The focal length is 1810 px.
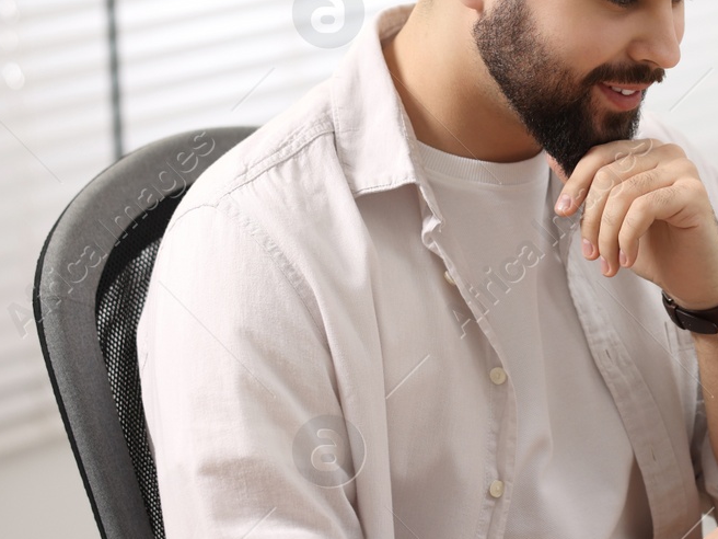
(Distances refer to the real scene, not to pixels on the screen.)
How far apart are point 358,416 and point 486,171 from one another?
0.28m

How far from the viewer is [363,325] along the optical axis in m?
1.39

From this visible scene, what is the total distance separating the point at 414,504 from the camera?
4.70ft

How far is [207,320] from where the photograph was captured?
132 cm

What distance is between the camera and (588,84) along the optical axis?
1.43 m

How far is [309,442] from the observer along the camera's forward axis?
4.30 feet

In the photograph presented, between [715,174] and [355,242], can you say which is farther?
[715,174]

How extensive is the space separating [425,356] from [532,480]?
15 centimetres

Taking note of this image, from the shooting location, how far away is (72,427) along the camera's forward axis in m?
1.36

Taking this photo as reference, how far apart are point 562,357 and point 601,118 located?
215 millimetres

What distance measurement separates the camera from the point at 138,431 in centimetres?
140

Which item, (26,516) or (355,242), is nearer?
(355,242)

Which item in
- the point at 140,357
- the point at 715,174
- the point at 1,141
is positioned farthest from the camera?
the point at 1,141

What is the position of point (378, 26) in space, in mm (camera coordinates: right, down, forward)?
(17, -211, 1571)

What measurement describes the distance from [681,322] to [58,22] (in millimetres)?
1757

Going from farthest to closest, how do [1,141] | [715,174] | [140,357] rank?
[1,141] → [715,174] → [140,357]

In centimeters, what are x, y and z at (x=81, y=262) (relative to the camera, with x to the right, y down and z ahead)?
(-21, -1, 140)

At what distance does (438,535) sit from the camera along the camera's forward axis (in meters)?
1.44

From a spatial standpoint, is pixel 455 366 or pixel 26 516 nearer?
pixel 455 366

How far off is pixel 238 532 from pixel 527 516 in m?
0.32

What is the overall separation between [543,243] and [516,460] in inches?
7.9

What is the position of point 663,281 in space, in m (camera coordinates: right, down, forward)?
(0.25, 0.01, 1.49)

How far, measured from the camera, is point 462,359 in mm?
1447
